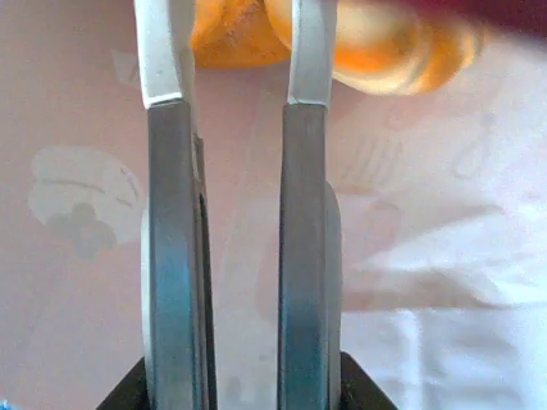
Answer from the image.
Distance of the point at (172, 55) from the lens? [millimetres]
Approximately 79 millimetres.
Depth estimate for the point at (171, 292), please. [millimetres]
Somewhere near 73 millimetres.
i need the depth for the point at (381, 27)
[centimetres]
Approximately 15.0 centimetres.
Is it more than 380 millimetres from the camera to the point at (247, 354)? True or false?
False.
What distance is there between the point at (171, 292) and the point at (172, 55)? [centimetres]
Around 3.7 centimetres, point to point.
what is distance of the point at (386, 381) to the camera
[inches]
The depth is 5.6 inches.
